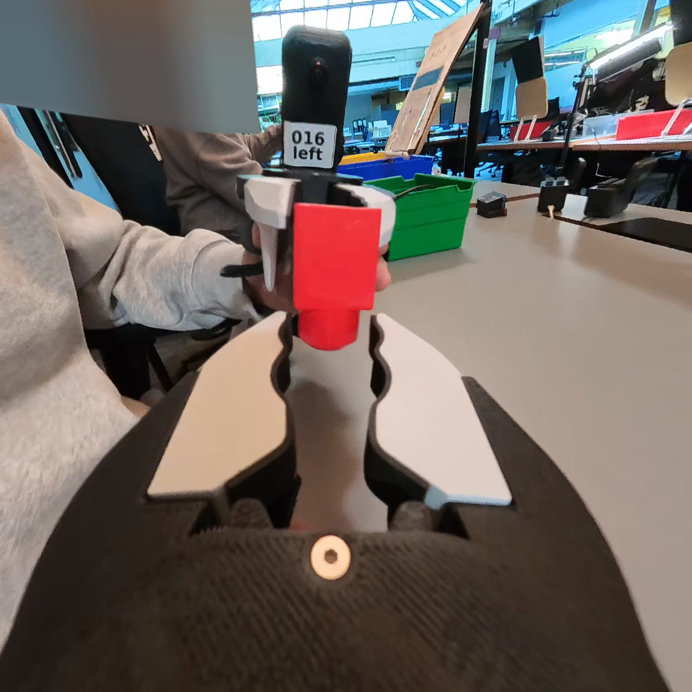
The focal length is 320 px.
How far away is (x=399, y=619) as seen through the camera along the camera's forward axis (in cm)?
4.6

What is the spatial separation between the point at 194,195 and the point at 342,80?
0.960 metres

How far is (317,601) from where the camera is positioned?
0.154ft

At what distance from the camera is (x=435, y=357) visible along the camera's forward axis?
0.104 m

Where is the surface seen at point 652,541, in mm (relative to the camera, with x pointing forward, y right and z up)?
(166, 147, -93)

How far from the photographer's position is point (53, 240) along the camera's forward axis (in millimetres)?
261

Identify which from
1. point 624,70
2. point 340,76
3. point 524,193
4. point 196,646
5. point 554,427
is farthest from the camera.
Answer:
point 624,70

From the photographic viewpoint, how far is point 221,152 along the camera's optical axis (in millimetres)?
875

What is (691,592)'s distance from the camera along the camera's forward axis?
14.8 centimetres

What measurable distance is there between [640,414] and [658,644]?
0.141m

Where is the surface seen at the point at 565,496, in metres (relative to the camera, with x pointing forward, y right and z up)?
(0.067, 0.043, -0.030)

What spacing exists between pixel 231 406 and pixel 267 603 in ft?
0.148

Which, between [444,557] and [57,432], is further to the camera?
[57,432]

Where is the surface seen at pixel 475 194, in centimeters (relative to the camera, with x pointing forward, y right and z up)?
(93.8, 37.4, 44.4)

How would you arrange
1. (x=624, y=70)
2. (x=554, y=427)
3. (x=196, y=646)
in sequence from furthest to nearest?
(x=624, y=70), (x=554, y=427), (x=196, y=646)

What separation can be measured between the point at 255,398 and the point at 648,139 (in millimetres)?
2419

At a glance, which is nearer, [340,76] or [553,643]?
[553,643]

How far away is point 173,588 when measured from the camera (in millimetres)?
47

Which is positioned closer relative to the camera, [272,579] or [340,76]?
[272,579]

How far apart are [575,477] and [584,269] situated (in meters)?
0.345

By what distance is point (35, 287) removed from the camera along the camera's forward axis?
0.237 m

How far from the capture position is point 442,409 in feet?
0.280
